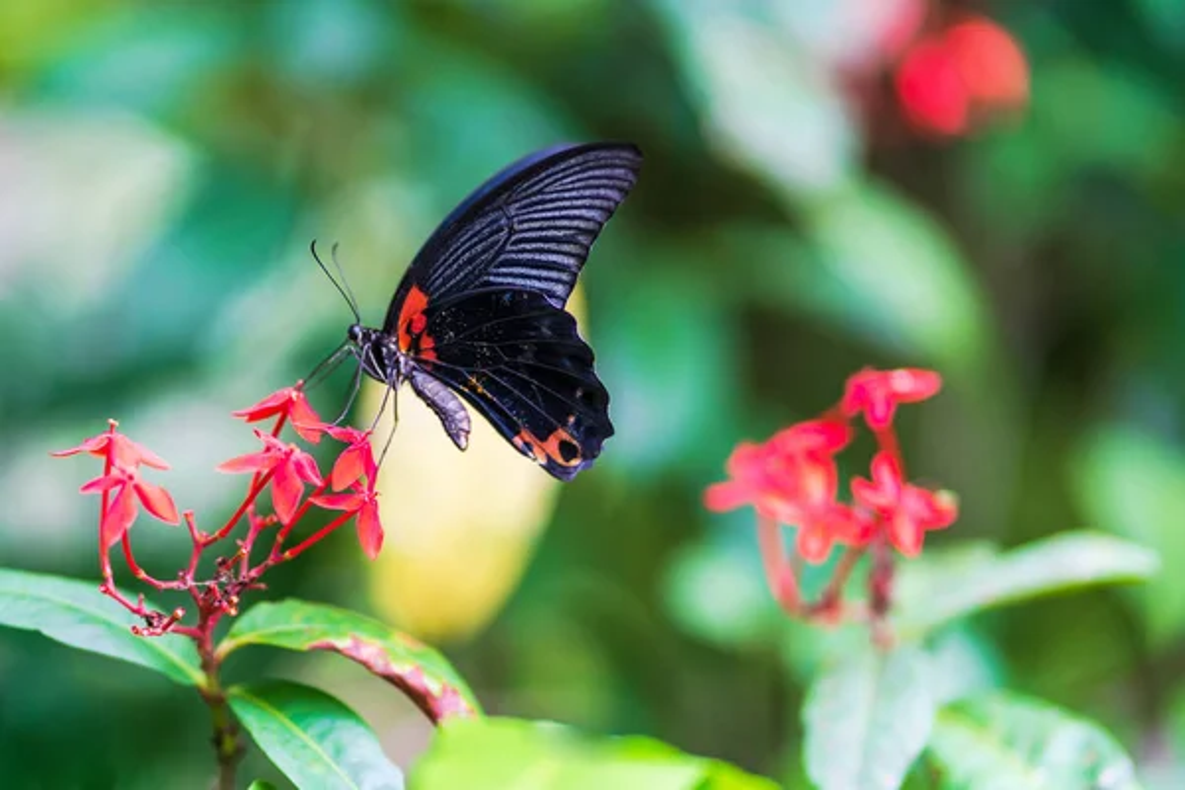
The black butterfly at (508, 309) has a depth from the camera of 45.8 cm.
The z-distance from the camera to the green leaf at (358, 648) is 39.5 cm.
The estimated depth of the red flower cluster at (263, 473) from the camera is 40.5 cm.
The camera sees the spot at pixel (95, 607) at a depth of 40.3 cm.
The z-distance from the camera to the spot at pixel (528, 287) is 45.9 cm.
